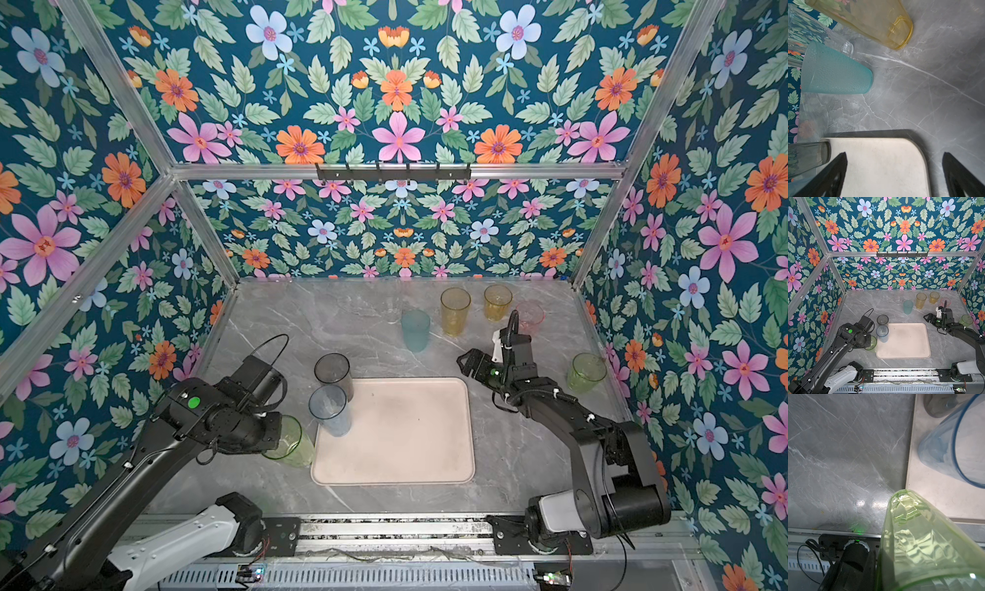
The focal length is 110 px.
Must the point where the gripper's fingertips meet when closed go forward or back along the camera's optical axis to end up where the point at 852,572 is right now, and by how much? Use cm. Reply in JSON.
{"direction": "forward", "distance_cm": 9.3}

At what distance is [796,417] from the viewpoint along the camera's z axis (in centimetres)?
21.3

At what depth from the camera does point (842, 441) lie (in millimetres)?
227

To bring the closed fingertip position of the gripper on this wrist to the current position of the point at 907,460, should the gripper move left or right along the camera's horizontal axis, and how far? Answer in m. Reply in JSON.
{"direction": "right", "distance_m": 0.050}

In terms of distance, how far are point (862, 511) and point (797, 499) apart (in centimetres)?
16.1

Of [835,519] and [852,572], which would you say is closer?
[852,572]

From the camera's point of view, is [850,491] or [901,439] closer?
[901,439]

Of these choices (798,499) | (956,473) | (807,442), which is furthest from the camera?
(798,499)

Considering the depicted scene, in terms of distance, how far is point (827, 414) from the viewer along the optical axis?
0.702 feet

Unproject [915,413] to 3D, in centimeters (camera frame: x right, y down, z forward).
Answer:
(5.3, -14.0, 21.3)

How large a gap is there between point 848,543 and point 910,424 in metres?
0.29

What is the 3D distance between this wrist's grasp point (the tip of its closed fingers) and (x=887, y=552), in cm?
9.2

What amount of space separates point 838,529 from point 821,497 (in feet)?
0.28

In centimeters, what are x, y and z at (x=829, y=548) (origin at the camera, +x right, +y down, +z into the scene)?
(-14.4, 13.2, 26.9)

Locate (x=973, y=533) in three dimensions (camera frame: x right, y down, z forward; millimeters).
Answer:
(217, 95, 290)

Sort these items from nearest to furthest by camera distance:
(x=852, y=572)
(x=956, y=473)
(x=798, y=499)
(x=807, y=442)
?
1. (x=956, y=473)
2. (x=852, y=572)
3. (x=807, y=442)
4. (x=798, y=499)

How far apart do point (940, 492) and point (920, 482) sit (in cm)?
5.2

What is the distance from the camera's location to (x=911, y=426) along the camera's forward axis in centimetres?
22.4

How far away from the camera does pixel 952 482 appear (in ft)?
0.83

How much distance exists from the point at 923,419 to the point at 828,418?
0.19 meters

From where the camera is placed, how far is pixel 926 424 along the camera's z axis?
8.72 inches

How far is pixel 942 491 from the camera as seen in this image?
25.7 cm

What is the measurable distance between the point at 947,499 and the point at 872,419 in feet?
0.75

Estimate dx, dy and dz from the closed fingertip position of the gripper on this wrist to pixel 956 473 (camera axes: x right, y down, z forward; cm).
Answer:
(7.4, -6.9, 1.7)

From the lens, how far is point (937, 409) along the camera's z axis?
0.21 meters

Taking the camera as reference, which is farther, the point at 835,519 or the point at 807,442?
the point at 835,519

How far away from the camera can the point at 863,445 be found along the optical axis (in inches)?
9.07
